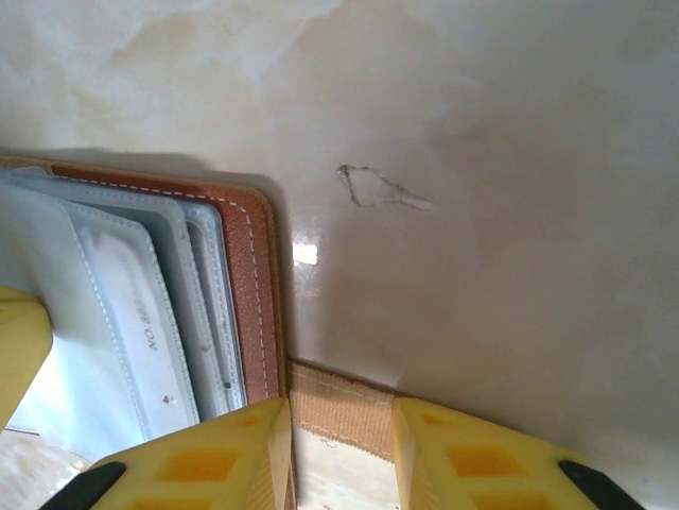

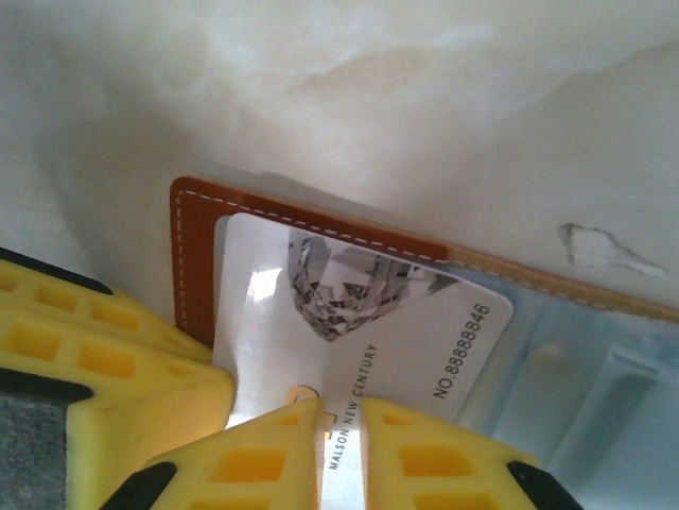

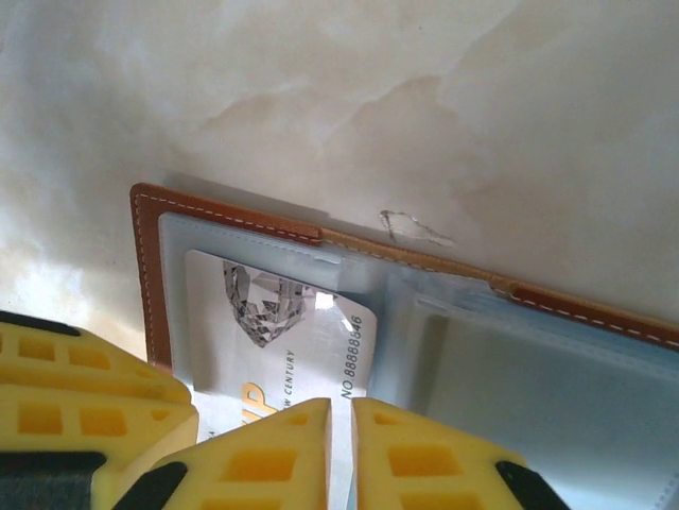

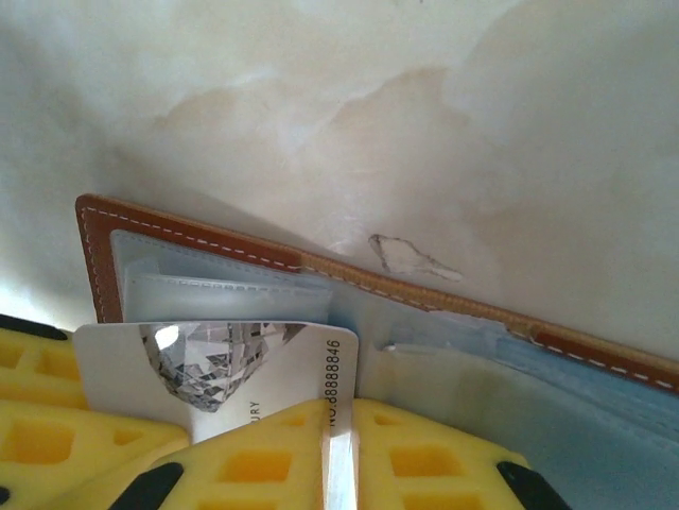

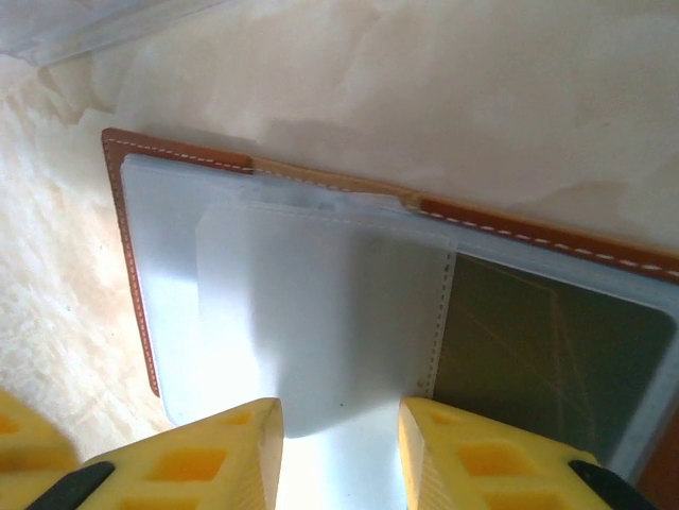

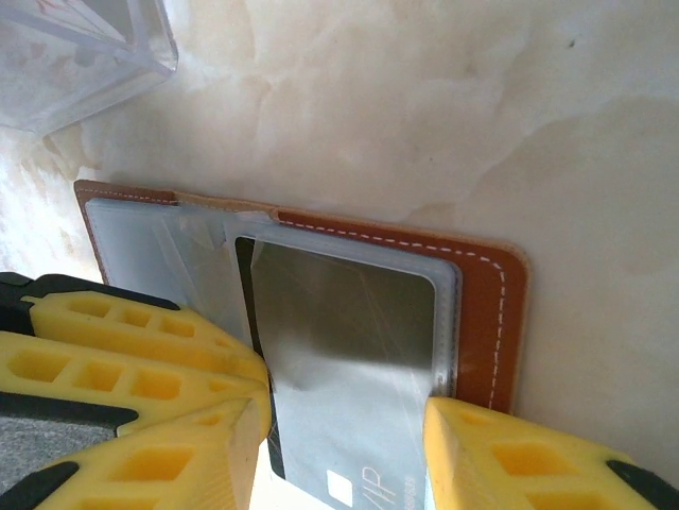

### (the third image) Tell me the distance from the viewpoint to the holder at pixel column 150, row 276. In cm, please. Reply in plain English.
It's 12.4 cm away.

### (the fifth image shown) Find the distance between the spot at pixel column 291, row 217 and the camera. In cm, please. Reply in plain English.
Estimated at 10.0 cm.

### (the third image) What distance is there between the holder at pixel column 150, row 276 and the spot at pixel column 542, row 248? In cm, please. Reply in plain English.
approx 10.6 cm

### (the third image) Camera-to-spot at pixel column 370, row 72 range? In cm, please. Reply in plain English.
8.3 cm.

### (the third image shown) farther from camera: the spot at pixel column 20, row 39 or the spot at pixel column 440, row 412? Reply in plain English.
The spot at pixel column 20, row 39 is the farther one.

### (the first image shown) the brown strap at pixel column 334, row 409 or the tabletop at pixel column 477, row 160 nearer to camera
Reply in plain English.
The tabletop is in front.

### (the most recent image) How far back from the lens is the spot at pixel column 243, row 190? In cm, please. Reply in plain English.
11.1 cm or so.

